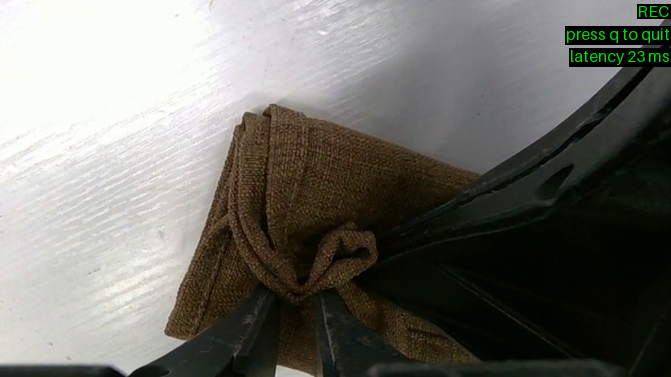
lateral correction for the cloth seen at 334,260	right
